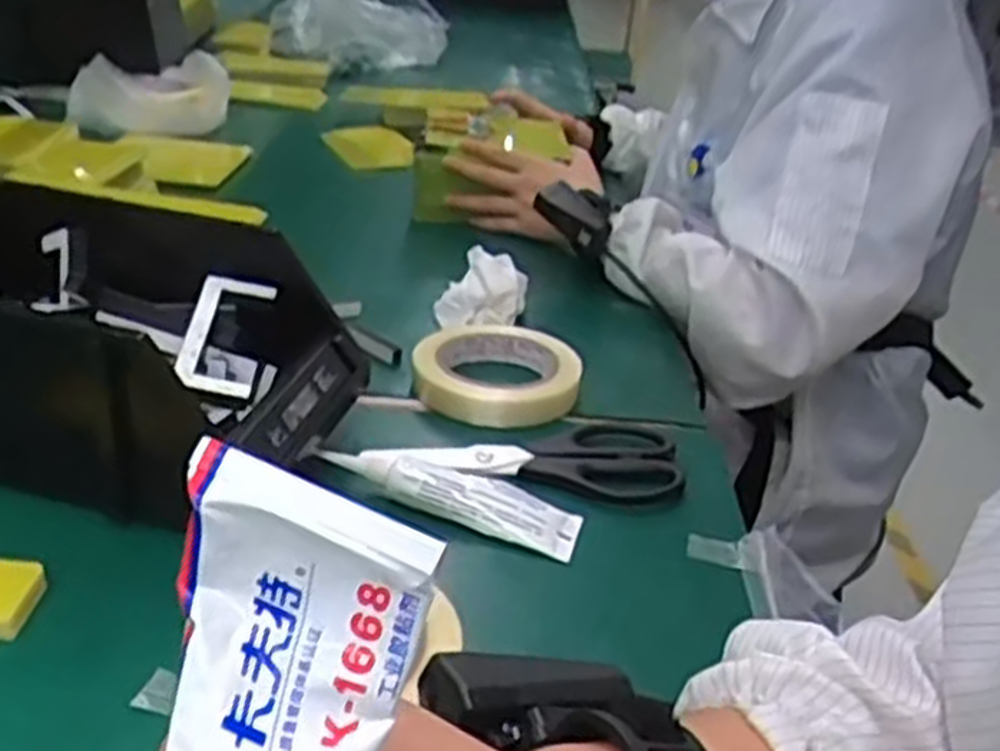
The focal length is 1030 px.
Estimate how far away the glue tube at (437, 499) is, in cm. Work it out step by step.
Edges: (321, 450), (577, 541)
Physical span ≈ 15.3 cm
Span in pixels = sqrt((577 - 321)^2 + (541 - 450)^2) = 272 px
Distance from the camera = focal length * physical span / span in pixels = 1030 * 15.3 / 272 = 57.9 cm
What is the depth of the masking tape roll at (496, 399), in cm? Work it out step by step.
Edges: (413, 377), (581, 377)
Physical span ≈ 11.6 cm
Span in pixels = 581 - 413 = 168 px
Distance from the camera = focal length * physical span / span in pixels = 1030 * 11.6 / 168 = 71.1 cm
